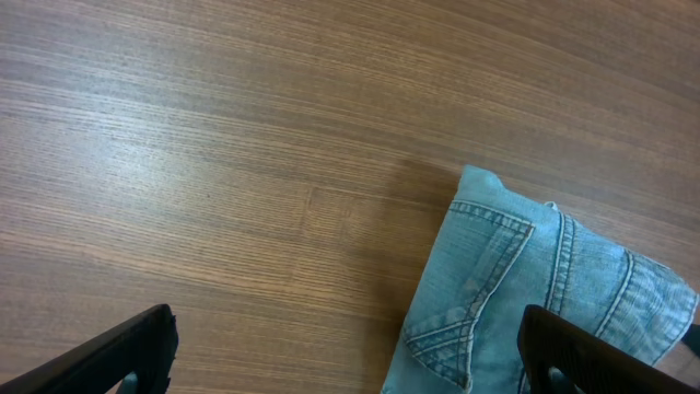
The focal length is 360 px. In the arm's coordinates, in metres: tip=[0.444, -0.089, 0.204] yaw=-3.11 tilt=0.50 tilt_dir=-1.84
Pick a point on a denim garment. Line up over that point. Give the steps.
Denim garment: pixel (516, 256)
Going straight down, the gripper lands at: (310, 240)
Offset right in the image ≈ 0.127 m
Offset up in the image ≈ -0.001 m
Image right, in the arm's axes = (cos(yaw), sin(yaw)) = (cos(-3.11), sin(-3.11)) = (-1.000, -0.032)
Image up, in the arm's axes = (-sin(yaw), cos(yaw)) = (0.032, -1.000)
Move = offset right × image right + offset up × image up = 0.127 × (-1.000, -0.032) + (-0.001) × (0.032, -1.000) = (-0.127, -0.003) m
New position = tip + move = (0.444, -0.089) + (-0.127, -0.003) = (0.317, -0.092) m
Distance to move = √((-0.127)² + (-0.003)²) = 0.127 m
Lined up before the move (within 0.02 m)? 0.127 ≥ 0.02, so no
